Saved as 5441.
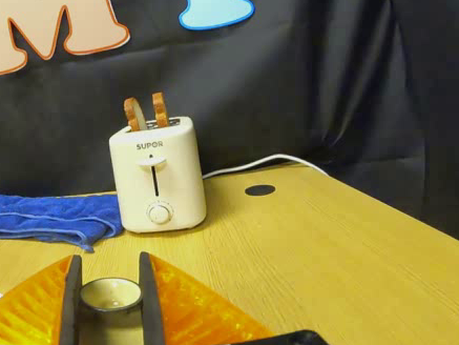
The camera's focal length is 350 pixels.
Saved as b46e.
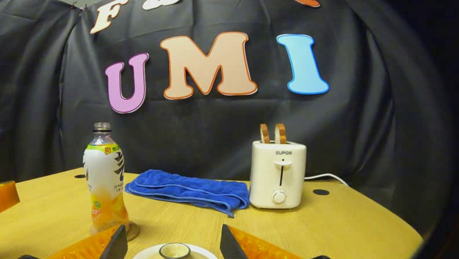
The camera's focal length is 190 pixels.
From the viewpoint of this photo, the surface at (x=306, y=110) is 679 millimetres away.
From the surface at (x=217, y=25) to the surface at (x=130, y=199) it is 887 millimetres.
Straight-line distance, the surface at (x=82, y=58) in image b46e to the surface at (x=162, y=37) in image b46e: 564 millimetres.
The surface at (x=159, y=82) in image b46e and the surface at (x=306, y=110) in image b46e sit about 628 millimetres from each other.
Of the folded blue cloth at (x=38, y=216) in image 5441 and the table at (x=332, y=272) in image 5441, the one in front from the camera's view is the table.
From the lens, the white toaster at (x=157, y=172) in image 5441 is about 458 millimetres away.
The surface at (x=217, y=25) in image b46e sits 763 millimetres from the camera.
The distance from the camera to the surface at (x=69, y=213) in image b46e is 245 millimetres.
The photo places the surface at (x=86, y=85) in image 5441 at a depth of 699 millimetres.
